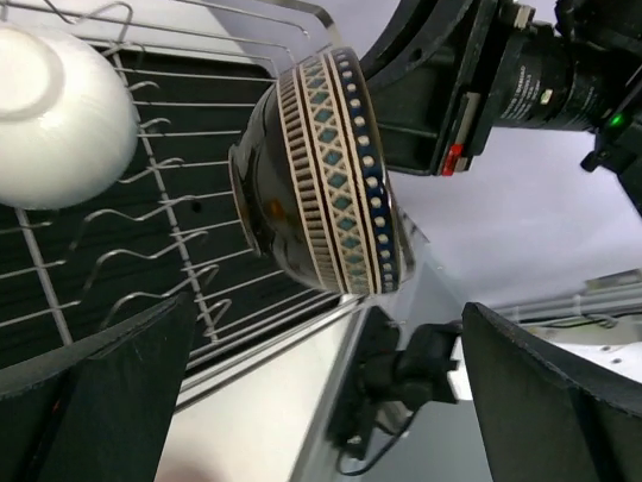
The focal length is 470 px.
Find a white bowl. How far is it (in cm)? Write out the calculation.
Position in the image: (45, 114)
Edge pixels: (52, 29), (52, 208)
Size in pixels = 208 - 29 = 179 px
True size ≈ 10.7 cm
Depth = focal length * true size / size in pixels = 470 * 10.7 / 179 = 28.1 cm
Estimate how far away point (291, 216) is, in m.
0.177
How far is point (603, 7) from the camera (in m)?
0.245
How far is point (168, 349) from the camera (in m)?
0.128
